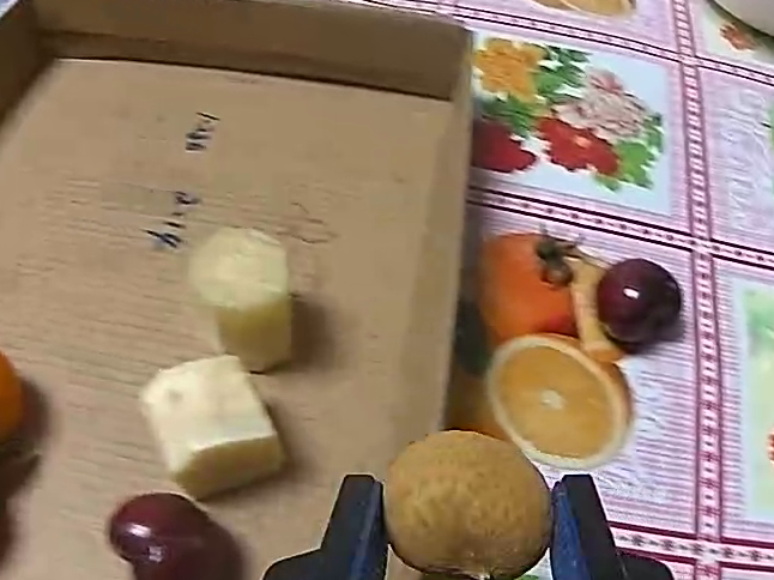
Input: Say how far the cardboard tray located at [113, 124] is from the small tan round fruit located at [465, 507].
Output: 238 millimeters
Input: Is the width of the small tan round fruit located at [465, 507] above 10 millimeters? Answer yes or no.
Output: Yes
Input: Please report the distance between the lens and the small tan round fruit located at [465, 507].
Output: 111 millimeters
